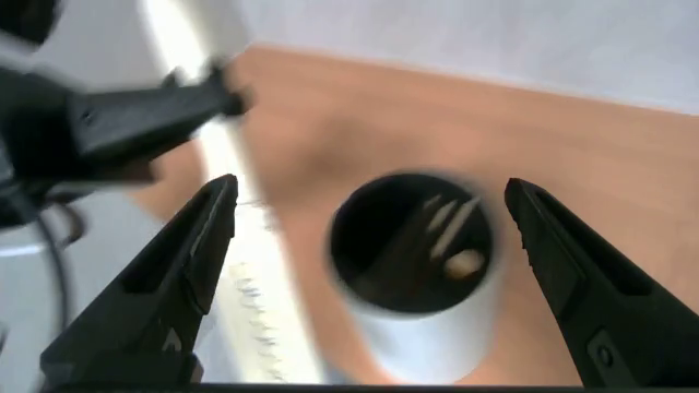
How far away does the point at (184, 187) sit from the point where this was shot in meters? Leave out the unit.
0.784
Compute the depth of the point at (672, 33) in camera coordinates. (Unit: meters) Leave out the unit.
0.510
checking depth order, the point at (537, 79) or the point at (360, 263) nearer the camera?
point at (360, 263)
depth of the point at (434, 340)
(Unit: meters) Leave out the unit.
0.288
